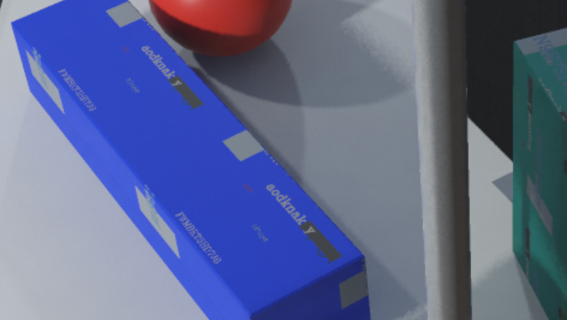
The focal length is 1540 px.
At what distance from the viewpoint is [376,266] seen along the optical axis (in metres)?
0.582

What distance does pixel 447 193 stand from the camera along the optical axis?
338 mm

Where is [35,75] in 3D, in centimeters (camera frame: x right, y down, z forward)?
(-10.3, -3.5, 65.0)

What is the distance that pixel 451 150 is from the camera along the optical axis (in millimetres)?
329

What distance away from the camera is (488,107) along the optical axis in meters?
1.756

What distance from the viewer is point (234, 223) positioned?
55.1cm

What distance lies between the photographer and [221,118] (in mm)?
591

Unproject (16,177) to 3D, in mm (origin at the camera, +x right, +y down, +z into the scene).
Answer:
(-109, 7, 637)

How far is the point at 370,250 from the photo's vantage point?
1.930 feet

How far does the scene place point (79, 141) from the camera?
63.0cm

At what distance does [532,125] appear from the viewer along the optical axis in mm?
874
